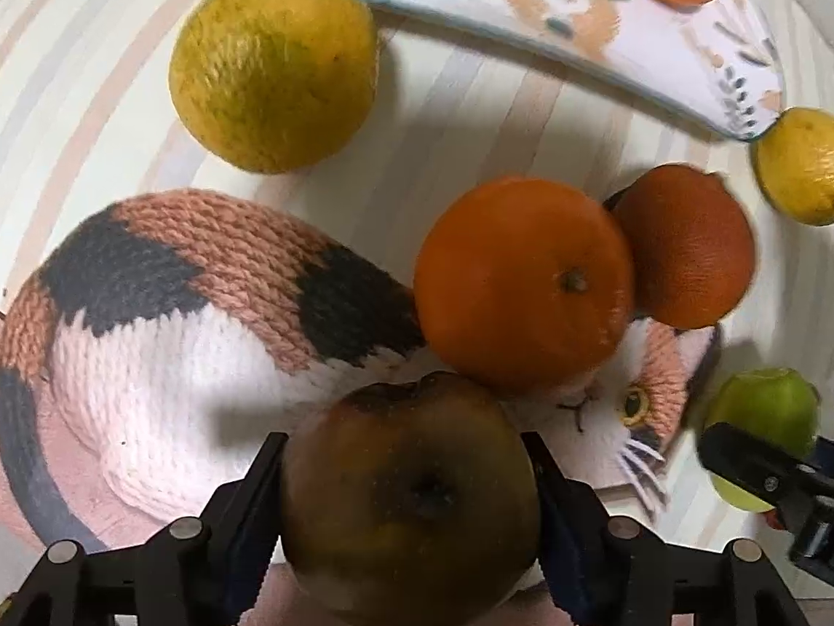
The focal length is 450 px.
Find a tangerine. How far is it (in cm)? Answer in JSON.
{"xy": [525, 266], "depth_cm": 10.0}
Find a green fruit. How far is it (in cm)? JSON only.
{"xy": [771, 405], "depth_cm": 12.4}
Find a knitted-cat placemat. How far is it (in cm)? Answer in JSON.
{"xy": [185, 325], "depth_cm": 13.0}
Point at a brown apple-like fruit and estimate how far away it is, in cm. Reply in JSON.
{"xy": [407, 490], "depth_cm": 7.3}
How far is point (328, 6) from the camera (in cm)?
8.7
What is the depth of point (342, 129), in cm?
10.7
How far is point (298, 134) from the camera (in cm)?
9.9
